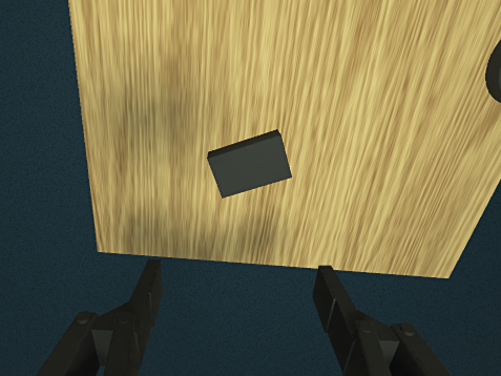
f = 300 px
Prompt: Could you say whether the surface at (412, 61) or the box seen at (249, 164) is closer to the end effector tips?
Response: The box seen at (249, 164)

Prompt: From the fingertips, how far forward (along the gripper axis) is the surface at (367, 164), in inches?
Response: About 8.8 in

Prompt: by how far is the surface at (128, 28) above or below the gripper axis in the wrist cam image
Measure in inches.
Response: 4.7 in up

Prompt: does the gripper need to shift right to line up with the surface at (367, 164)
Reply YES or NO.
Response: YES

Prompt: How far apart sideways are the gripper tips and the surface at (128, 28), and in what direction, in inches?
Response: 4.1 in left

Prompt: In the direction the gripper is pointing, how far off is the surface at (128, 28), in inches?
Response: About 8.8 in

